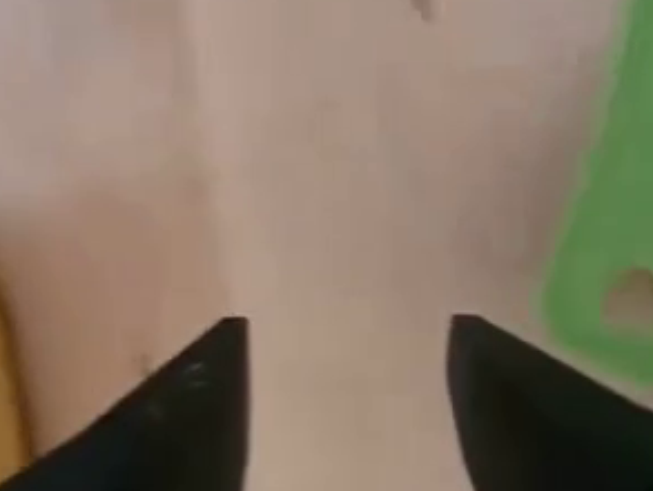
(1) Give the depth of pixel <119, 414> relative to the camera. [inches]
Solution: 2.9 inches
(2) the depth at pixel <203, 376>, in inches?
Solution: 3.2 inches
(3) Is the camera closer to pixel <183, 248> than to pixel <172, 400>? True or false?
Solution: False
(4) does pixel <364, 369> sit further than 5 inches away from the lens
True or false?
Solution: True
